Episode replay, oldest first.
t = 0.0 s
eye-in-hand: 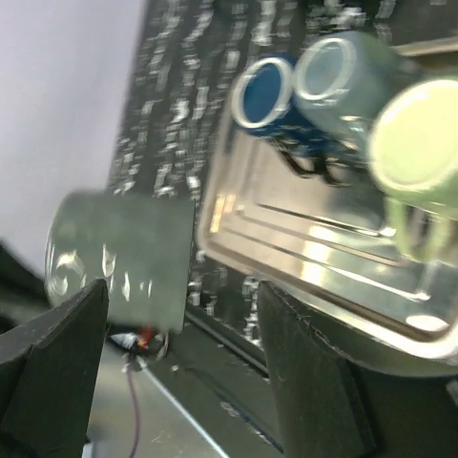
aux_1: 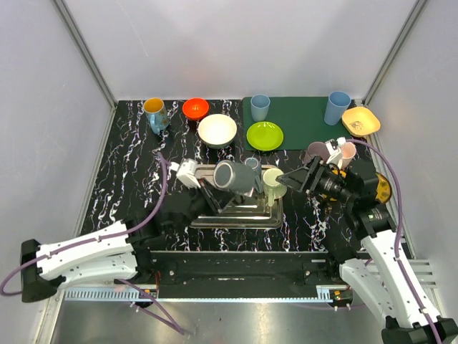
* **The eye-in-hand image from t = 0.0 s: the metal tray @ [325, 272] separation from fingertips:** 0.280 m
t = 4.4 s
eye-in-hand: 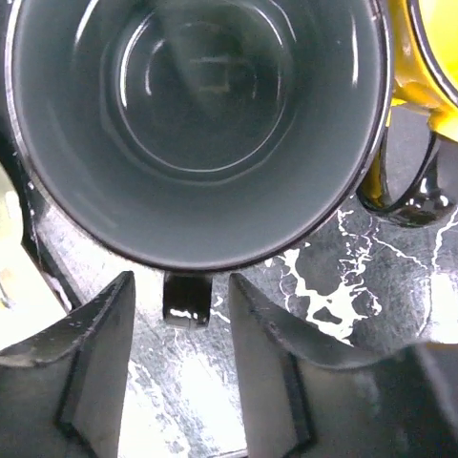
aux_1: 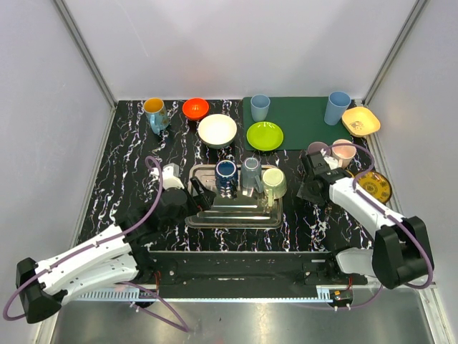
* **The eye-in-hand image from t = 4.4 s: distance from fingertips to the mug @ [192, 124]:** 0.065 m
